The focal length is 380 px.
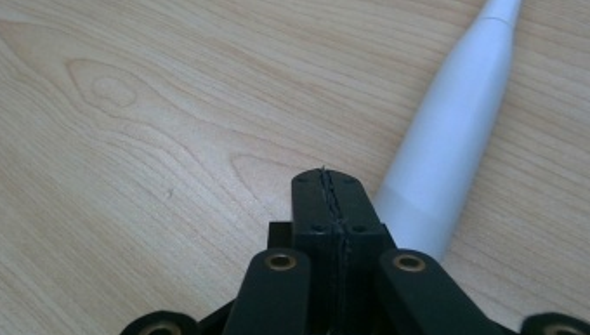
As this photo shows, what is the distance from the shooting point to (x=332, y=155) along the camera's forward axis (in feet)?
0.466

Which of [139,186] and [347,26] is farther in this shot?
[347,26]

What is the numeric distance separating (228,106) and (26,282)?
0.096m

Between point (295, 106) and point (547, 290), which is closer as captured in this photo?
point (547, 290)

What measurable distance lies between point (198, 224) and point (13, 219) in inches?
2.86

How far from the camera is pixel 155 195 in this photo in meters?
0.140

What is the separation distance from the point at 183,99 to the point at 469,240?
0.122 metres

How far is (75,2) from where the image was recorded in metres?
0.195

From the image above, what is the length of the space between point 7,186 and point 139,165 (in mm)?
54

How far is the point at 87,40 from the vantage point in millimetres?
181

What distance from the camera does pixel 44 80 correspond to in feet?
0.561

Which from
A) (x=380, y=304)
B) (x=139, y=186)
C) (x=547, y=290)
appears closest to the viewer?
(x=380, y=304)

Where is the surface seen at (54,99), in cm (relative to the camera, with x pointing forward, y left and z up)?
(16.5, 10.6, 3.0)

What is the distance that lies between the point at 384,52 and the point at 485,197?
0.239 ft

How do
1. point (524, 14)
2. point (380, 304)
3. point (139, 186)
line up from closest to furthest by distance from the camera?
1. point (380, 304)
2. point (139, 186)
3. point (524, 14)

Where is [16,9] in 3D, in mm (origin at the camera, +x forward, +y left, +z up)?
(196, 145, 83)

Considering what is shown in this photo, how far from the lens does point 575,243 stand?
0.120 m

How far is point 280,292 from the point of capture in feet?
0.204

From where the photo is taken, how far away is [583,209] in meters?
0.125

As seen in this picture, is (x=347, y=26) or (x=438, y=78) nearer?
(x=438, y=78)

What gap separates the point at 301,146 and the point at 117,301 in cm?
8.3

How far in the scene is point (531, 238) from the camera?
0.399 feet

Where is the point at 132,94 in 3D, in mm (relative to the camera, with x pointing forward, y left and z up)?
(163, 70, 32)
